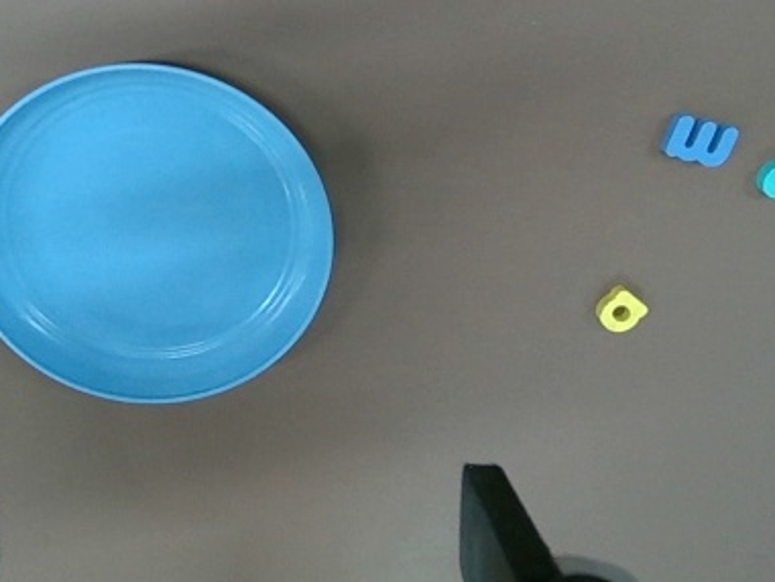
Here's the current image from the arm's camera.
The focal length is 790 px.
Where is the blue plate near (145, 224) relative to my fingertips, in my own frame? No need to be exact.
left: 3 inches, then up: 1 inch, then forward: 11 inches

